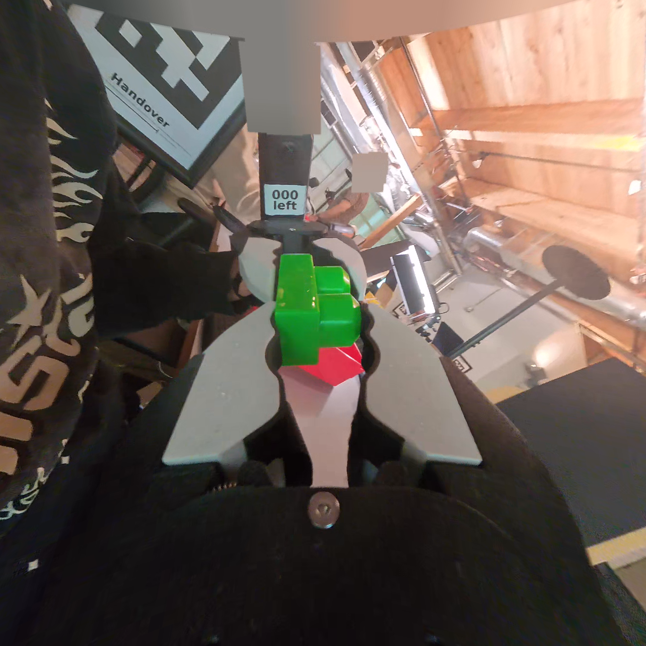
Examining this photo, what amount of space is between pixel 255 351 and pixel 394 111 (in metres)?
5.279

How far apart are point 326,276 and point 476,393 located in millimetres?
93

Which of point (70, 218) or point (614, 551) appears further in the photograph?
point (614, 551)

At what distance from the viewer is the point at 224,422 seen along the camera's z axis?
0.070m

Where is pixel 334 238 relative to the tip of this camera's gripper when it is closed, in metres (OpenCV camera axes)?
(0.011, -0.066, 0.093)

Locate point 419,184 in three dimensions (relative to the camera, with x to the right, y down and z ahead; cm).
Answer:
(173.9, -249.8, 489.0)

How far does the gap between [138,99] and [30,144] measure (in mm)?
326

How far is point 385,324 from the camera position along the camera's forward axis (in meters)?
0.109

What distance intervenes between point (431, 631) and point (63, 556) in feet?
0.199

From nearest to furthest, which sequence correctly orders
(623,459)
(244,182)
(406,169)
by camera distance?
(623,459)
(244,182)
(406,169)

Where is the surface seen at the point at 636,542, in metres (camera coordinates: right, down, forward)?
(0.523, 0.367, 0.453)

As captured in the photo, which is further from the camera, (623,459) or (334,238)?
(623,459)

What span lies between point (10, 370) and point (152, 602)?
0.843 ft

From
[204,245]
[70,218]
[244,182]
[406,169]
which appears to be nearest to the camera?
[70,218]

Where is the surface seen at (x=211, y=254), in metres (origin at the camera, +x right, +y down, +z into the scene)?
(-0.136, -0.084, 0.333)

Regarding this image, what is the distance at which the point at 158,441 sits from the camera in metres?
0.065

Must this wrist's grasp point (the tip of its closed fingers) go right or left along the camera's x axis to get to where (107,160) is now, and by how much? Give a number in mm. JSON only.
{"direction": "left", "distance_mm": 202}

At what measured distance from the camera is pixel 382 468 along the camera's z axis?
0.060 meters

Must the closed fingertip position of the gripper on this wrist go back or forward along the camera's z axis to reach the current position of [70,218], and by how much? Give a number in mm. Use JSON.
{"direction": "forward", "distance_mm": 109}

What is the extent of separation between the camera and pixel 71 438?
22.8 centimetres

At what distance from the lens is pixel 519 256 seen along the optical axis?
145.37 inches

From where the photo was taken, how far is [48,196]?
0.206 m

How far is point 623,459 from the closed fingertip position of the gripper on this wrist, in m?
0.753

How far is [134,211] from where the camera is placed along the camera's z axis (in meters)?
0.306

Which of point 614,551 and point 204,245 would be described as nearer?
point 614,551

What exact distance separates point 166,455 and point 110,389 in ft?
0.978

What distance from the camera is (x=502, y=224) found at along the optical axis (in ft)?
15.266
